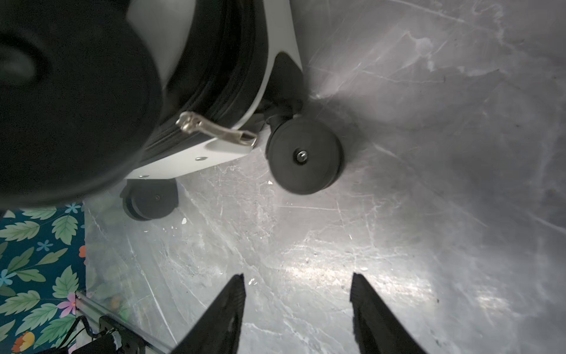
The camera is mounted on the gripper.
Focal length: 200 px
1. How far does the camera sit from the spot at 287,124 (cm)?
15.0 cm
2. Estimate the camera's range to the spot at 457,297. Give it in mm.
139 mm
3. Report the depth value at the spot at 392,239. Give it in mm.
161 mm
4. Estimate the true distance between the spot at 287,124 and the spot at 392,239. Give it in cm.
11.9 cm
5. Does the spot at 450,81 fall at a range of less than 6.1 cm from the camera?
No
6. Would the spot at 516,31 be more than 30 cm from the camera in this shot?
No
